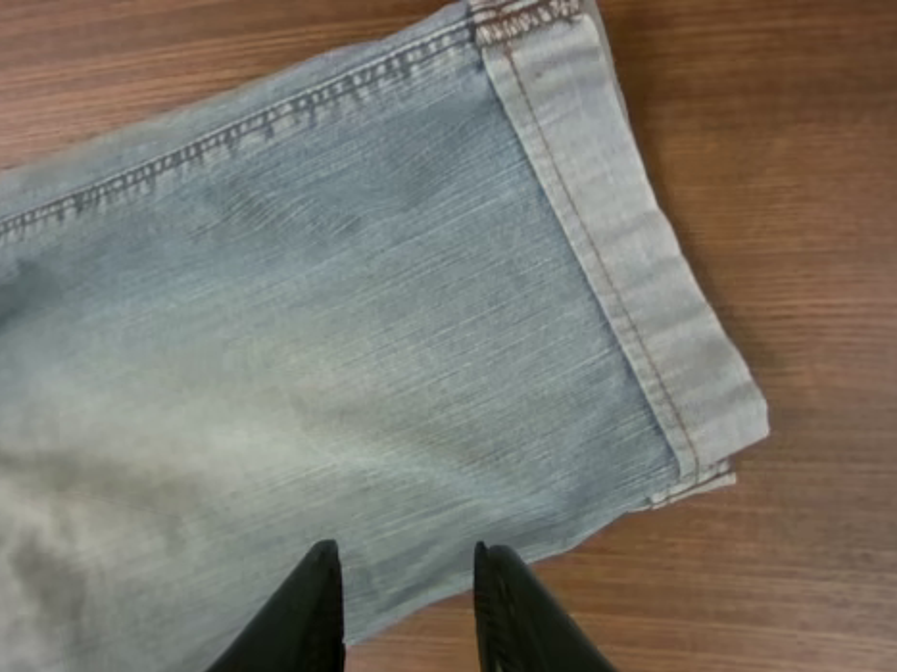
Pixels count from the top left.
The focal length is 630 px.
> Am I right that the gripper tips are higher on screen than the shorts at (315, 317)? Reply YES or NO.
NO.
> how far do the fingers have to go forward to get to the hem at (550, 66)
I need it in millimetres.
Estimated 177 mm.
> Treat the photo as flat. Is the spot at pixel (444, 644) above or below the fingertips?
In the photo, the spot at pixel (444, 644) is below the fingertips.
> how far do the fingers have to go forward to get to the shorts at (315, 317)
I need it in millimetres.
Estimated 160 mm.
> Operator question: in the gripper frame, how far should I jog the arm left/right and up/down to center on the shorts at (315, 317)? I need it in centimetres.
It's 4.4 cm left and 2.4 cm down in the gripper's frame.
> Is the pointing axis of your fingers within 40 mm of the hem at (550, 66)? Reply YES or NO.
NO
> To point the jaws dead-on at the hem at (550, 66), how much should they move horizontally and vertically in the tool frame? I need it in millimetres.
To line the gripper up with the hem at (550, 66) in its own frame, it should move 46 mm right and 69 mm up.
